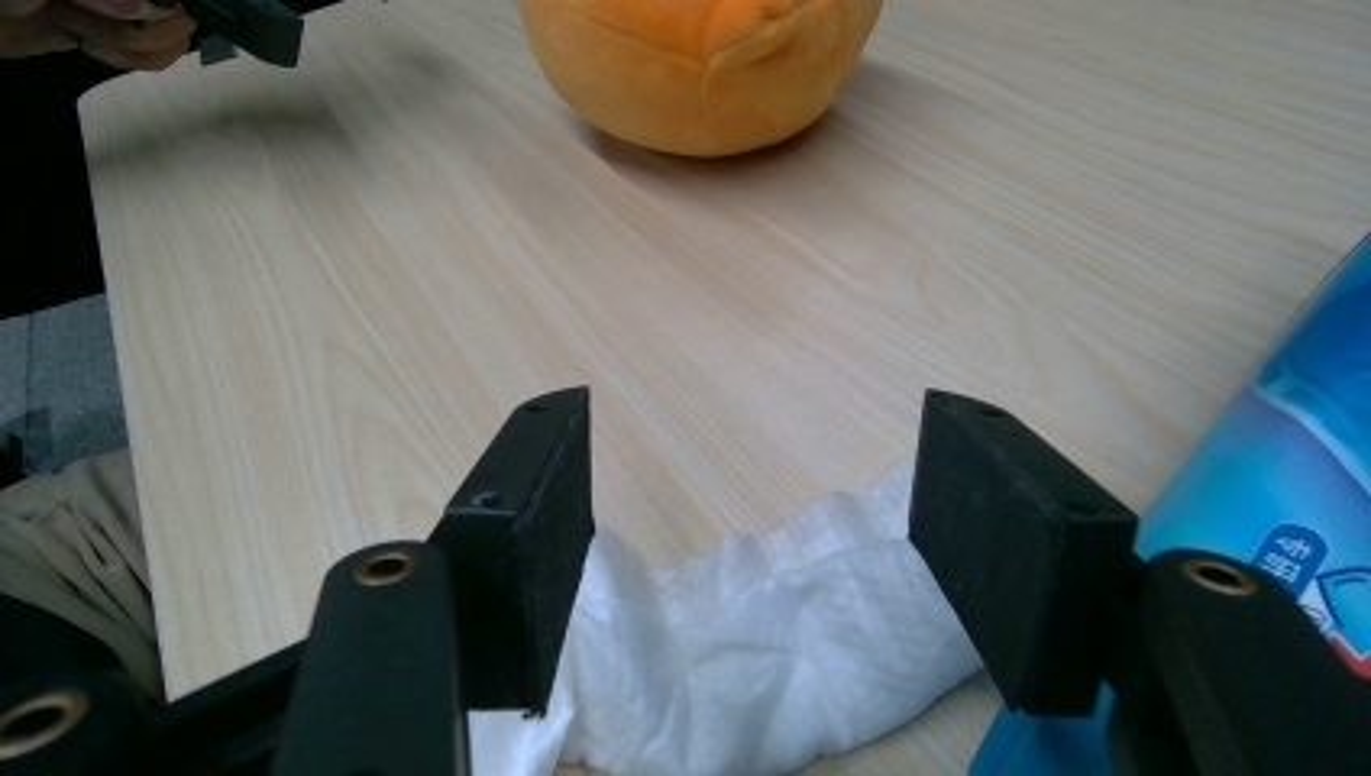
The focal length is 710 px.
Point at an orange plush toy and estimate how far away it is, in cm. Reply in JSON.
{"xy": [703, 66], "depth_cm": 23.4}
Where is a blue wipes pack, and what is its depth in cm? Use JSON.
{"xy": [1295, 470], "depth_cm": 10.4}
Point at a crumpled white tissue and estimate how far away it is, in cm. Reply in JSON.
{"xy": [761, 648], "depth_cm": 14.9}
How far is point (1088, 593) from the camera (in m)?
0.070
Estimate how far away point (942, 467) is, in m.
0.095
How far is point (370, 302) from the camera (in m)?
0.262
